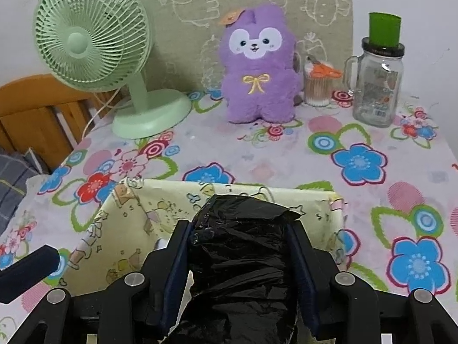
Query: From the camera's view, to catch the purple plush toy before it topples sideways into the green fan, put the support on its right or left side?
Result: Left
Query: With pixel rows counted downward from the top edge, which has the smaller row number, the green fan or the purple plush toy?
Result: The green fan
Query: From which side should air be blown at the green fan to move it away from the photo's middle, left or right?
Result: Right
